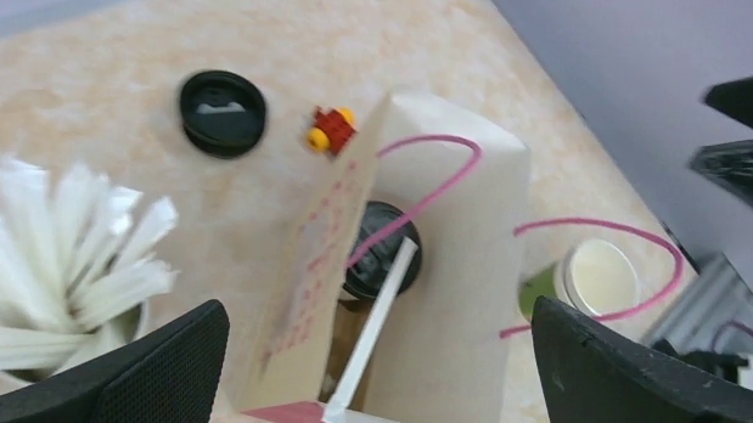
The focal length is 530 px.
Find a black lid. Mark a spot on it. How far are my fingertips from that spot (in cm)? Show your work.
Where the fingertips would meet: pixel (379, 310), depth ≈ 14.9 cm
Black lid: pixel (222, 105), depth ≈ 56.4 cm
Forward = object depth − fingertip depth = 56.4 − 14.9 = 41.5 cm
Right of the fingertips ≈ -16.9 cm
Down from the fingertips ≈ -16.7 cm
Total distance = √(forward² + right² + down²) = √(41.5² + (-16.9)² + (-16.7)²) = 47.8 cm
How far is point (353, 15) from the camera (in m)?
0.723
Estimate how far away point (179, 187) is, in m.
0.556
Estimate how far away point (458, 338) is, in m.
0.386
